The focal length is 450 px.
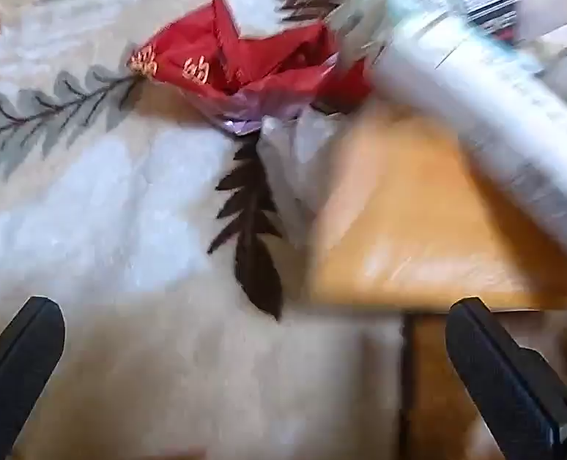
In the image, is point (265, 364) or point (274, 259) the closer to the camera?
point (265, 364)

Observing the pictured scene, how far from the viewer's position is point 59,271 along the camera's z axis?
147 mm

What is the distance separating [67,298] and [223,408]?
0.07 metres

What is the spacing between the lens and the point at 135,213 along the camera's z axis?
0.16 metres

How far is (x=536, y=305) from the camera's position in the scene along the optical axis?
0.13m

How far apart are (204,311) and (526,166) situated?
0.354ft

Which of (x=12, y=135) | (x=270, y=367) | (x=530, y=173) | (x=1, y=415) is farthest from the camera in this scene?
(x=12, y=135)

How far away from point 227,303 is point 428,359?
0.07 m

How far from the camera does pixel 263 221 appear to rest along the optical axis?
0.551 ft

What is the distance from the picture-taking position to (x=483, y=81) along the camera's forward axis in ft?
0.40

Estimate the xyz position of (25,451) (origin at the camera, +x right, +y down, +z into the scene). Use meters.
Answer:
(-0.076, 0.071, 0.109)

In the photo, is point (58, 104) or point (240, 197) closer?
point (240, 197)

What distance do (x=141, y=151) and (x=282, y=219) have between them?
0.07 metres

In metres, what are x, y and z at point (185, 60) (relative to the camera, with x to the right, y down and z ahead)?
(-0.040, -0.069, 0.171)

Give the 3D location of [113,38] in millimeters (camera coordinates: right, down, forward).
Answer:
(-95, -106, 224)

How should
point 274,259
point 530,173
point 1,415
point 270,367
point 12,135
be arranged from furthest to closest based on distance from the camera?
point 12,135 > point 274,259 > point 270,367 > point 530,173 > point 1,415

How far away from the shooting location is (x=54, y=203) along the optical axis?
16.4 centimetres

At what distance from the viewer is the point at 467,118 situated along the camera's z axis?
11.7 centimetres

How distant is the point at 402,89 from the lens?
0.418 ft

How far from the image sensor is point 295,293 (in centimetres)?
15.2

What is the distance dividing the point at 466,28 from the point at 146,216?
0.13 m

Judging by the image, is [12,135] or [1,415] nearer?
[1,415]

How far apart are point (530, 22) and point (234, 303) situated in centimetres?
17.7
